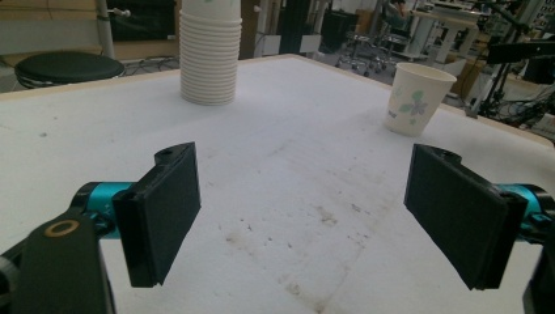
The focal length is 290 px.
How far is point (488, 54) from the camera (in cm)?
35.5
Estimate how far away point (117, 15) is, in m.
2.201
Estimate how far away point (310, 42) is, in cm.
255.5
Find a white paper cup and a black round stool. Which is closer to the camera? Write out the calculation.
White paper cup: pixel (423, 83), depth ≈ 33.6 cm
Black round stool: pixel (51, 68), depth ≈ 92.7 cm
Comparison: 33.6 < 92.7
Closer to the camera: white paper cup
